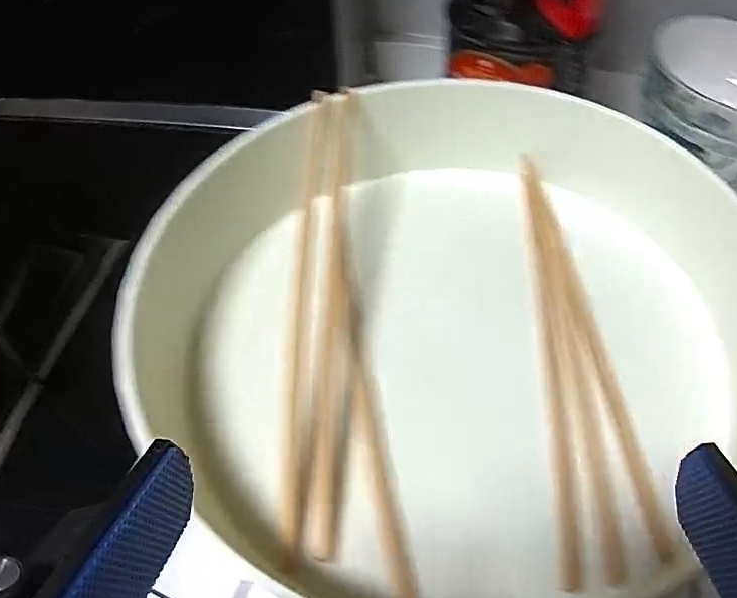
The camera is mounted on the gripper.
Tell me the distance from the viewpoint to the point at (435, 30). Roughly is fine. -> 45 centimetres.
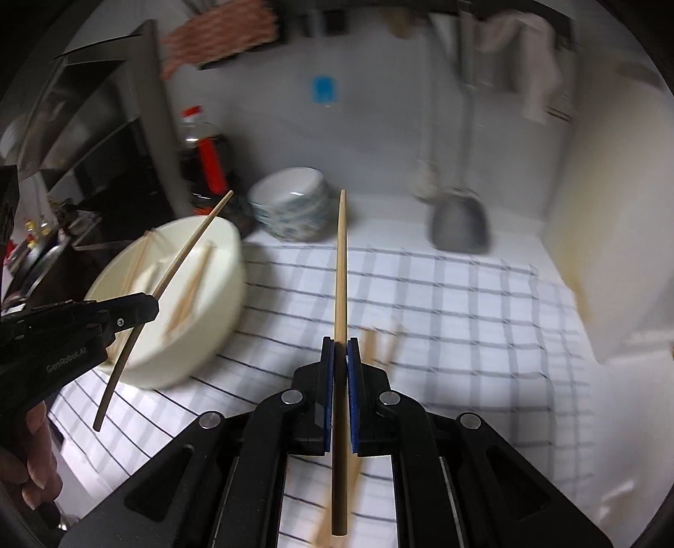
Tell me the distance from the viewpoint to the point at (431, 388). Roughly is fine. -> 23 centimetres.
